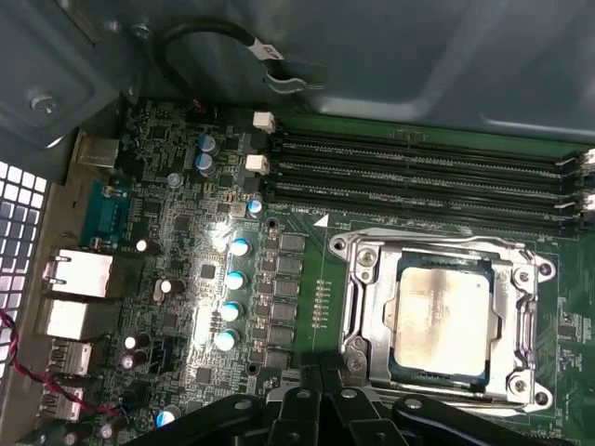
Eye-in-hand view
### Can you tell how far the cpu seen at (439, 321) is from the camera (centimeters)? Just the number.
15.9

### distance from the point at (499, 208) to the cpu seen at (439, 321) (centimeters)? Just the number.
6.1

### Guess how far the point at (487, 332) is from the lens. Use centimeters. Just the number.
16.0

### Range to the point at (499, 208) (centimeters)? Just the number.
17.2

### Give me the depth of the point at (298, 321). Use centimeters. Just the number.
16.9

